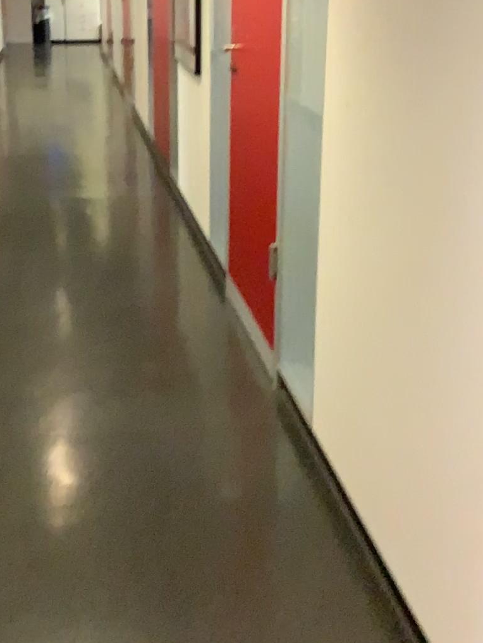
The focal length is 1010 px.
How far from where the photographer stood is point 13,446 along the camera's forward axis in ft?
9.76

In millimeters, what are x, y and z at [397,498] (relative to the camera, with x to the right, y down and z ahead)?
(344, 389, 2306)

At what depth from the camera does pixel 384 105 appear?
7.33 feet

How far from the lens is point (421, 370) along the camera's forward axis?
2086mm

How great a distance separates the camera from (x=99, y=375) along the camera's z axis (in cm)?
348

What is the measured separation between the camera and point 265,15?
366 centimetres

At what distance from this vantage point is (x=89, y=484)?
2.78 meters

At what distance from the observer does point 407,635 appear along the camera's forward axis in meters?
2.24

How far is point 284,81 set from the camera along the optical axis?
3.15 m

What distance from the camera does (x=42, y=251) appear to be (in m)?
4.79

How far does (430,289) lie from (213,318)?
206cm

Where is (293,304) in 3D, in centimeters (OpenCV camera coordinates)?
(16, -6, 324)

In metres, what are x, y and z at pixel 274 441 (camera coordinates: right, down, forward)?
(0.10, 0.35, 3.02)
